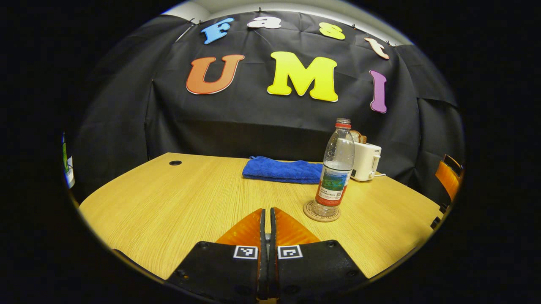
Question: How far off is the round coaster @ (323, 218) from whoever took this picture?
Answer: 22.2cm

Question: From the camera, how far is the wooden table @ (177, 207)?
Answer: 20.8cm

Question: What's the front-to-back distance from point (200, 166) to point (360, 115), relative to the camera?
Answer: 9.5cm

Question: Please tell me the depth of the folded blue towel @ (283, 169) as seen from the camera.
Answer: 44.1cm

